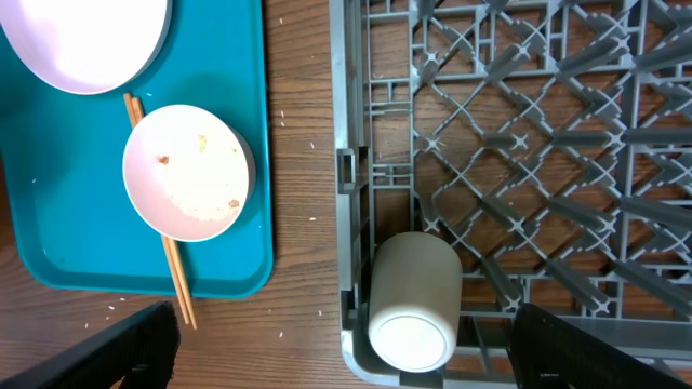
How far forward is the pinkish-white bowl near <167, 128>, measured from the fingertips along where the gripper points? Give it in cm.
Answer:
Along the gripper's pointing direction, the pinkish-white bowl near <167, 128> lies ahead of the fingertips by 24.1 cm.
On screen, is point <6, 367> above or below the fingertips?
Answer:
Point <6, 367> appears below the fingertips in the 2D image.
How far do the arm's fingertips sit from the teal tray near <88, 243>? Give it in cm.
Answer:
The teal tray near <88, 243> is located 41.4 cm from the end effector's fingertips.
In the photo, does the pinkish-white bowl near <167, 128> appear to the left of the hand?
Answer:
Yep.
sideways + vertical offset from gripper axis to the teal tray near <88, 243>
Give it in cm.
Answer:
The in-plane displacement from the gripper axis to the teal tray near <88, 243> amounts to 28.9 cm to the left and 14.4 cm down.
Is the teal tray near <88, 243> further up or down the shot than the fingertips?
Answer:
In the shot, the teal tray near <88, 243> appears further up.
